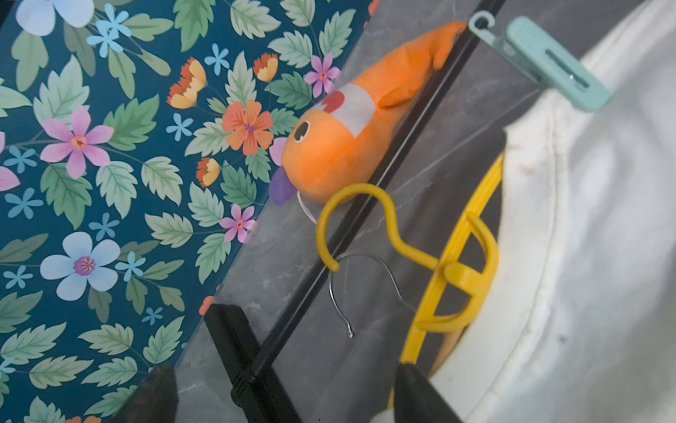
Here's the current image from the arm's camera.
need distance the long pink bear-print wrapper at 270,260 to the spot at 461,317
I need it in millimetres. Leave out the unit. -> Not in this picture
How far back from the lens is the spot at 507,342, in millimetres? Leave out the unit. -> 190
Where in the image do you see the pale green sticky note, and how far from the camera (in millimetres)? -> No pale green sticky note in view
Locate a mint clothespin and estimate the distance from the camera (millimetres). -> 546,65, 179 mm
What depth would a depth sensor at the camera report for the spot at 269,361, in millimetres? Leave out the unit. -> 400
